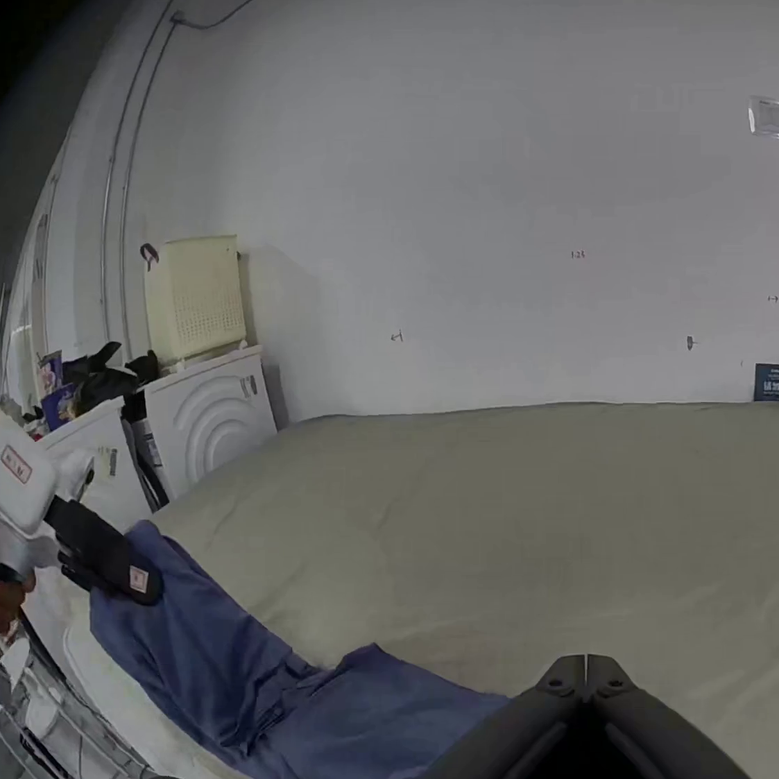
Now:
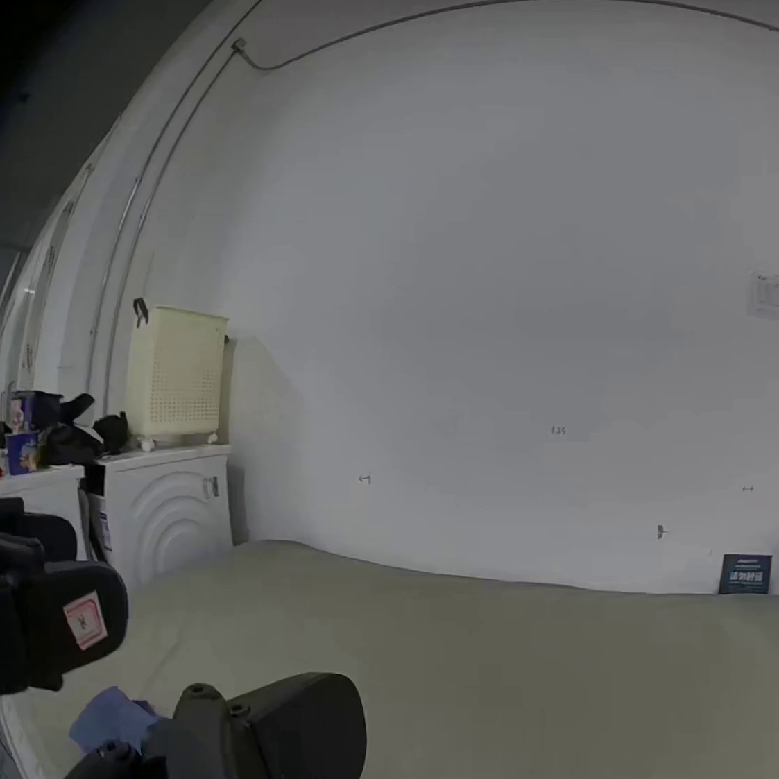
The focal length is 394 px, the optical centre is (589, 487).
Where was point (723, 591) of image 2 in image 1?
[759, 399]
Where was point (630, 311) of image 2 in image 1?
[633, 139]
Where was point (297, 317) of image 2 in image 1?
[305, 212]
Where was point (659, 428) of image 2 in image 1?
[676, 243]
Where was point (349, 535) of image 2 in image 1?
[388, 396]
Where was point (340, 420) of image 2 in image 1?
[364, 290]
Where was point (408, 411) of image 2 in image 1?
[428, 264]
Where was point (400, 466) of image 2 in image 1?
[429, 317]
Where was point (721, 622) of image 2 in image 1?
[755, 421]
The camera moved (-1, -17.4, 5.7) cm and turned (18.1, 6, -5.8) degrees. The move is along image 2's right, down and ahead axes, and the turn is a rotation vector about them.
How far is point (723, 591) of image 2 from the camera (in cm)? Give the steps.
In image 1: (759, 399)
Lens distortion: too large to triangulate
Estimated depth ≈ 123.0 cm
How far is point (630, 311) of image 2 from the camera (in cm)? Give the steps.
In image 1: (633, 139)
Lens distortion: too large to triangulate
Estimated depth ≈ 112.4 cm
